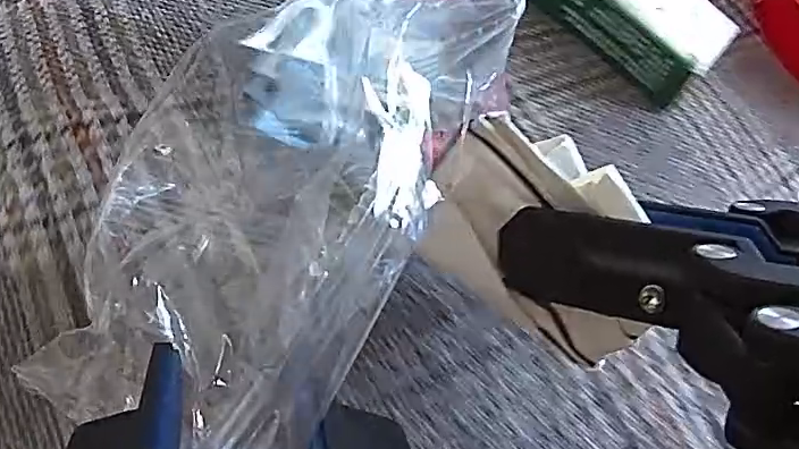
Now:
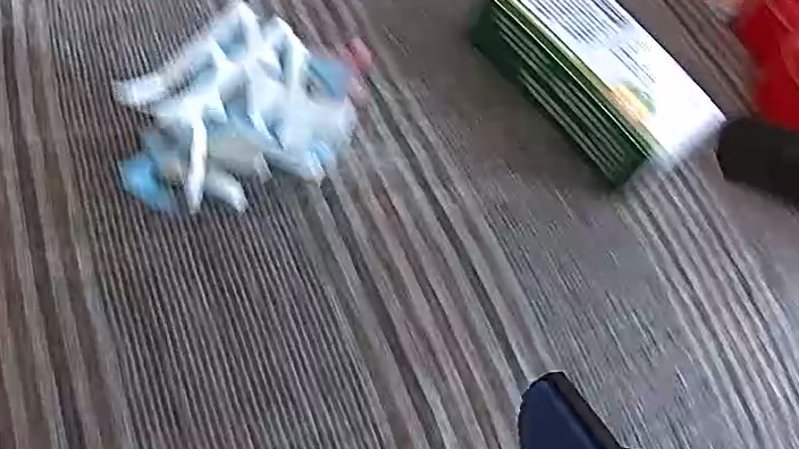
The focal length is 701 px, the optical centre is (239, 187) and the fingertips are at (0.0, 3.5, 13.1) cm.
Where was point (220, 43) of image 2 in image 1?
out of view
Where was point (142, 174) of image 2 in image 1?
[268, 122]
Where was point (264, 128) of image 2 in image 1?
[370, 68]
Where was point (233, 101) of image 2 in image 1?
[338, 48]
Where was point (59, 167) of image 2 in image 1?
[175, 125]
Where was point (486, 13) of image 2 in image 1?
out of view
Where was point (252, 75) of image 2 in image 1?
[352, 22]
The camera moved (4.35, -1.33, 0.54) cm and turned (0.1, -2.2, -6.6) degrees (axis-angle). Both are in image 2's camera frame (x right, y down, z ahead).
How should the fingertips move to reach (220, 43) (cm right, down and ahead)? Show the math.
In image 1: out of view, so can't triangulate
Depth ≈ 19.8 cm
Right of the camera = (x - centre x) × depth / focal length = (220 - 239) × 19.8 / 701 = -0.5 cm
Down from the camera = (y - centre y) × depth / focal length = (43 - 187) × 19.8 / 701 = -4.1 cm
Offset = (right, down, depth) - fingertips = (-0.5, -4.1, 19.8) - (0.0, 3.5, 13.1) = (-0.5, -7.6, 6.7) cm
Is that point where the fingertips would close? no
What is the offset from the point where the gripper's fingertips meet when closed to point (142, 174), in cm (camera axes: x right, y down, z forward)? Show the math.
In image 1: (268, 122)
Lens distortion: small
Without the rotation = (268, 122) rotated by (-0.1, 2.2, 6.6) degrees = (302, 128)
Shift in x = 302 - 142 = 160 px
Pixels from centre = 302 - 239 = 63 px
Depth = (focal length × move right - pixels from centre × move ahead) / shift = (701 × 4.35 - 63 × 0.54) / 160 = (3049.35 - 34.02) / 160 = 3015.33 / 160 = 18.8 cm
Right of the camera = (x - centre x) × depth / focal length = (142 - 239) × 18.8 / 701 = -2.6 cm
Down from the camera = (y - centre y) × depth / focal length = (174 - 187) × 18.8 / 701 = -0.3 cm
Offset = (right, down, depth) - fingertips = (-2.6, -0.3, 18.8) - (0.0, 3.5, 13.1) = (-2.6, -3.8, 5.7) cm
Is that point where the fingertips would close? no
